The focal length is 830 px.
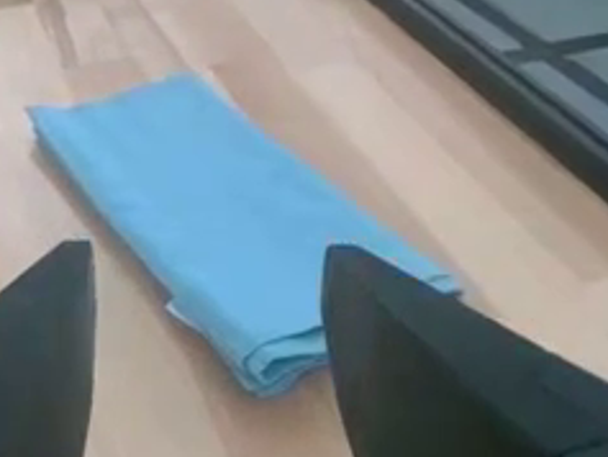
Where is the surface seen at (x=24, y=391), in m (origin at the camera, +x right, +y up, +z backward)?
(-0.025, -0.015, -0.072)

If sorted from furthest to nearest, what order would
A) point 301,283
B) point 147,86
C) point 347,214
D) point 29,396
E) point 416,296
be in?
point 147,86
point 347,214
point 301,283
point 416,296
point 29,396

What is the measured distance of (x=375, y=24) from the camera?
601 millimetres

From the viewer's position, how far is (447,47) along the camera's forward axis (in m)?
0.562

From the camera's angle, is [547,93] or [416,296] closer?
[416,296]

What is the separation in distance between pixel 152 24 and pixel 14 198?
20.9 centimetres

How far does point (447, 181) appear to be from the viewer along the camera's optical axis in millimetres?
468

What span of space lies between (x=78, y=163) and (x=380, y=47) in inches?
9.50

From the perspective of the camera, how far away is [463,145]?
495 millimetres

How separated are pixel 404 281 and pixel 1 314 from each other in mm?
46

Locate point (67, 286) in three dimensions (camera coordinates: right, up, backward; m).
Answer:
(-0.026, -0.007, -0.091)

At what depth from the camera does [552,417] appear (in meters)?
0.072

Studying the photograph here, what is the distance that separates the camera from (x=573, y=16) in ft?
8.061

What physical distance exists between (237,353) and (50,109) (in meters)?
0.211

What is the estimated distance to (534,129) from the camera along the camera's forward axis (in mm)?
503

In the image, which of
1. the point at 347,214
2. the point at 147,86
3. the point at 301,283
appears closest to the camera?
the point at 301,283

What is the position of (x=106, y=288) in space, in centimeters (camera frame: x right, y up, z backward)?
(-9.1, -2.8, -38.1)

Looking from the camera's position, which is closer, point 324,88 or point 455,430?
point 455,430

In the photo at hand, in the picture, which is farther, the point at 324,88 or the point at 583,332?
the point at 324,88

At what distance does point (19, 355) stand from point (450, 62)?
0.512 meters

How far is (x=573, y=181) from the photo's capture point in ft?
1.564

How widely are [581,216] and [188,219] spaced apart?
197mm

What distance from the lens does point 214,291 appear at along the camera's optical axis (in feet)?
1.180
